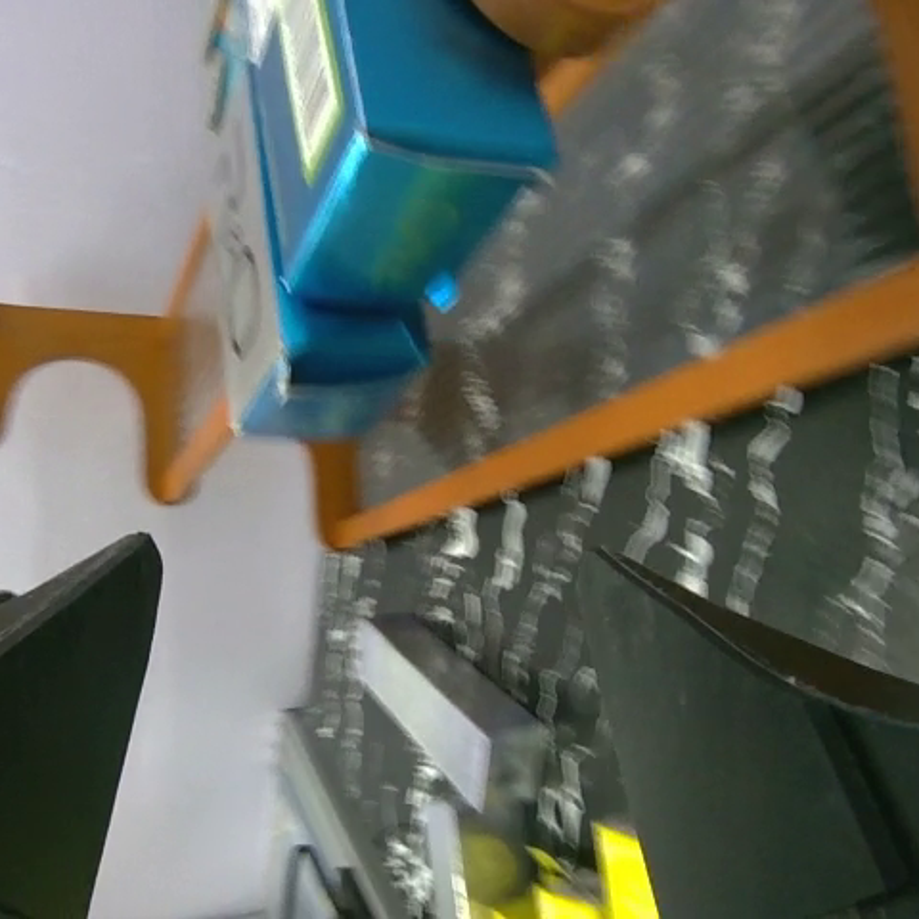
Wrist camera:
Measured from the fingertips, the blue carton @ <408, 129> is 3 inches away.
